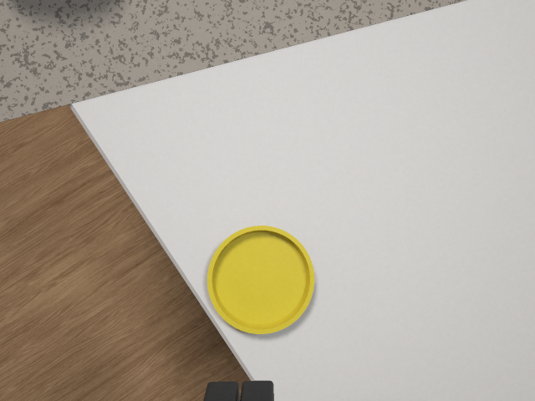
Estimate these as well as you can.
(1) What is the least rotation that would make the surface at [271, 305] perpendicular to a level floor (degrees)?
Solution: 90 deg
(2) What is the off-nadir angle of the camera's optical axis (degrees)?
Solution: 5 deg
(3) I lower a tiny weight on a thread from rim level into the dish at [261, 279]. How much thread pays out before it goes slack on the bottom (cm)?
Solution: 0.6 centimeters
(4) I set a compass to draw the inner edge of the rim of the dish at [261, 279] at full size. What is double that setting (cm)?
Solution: 4.6 centimeters
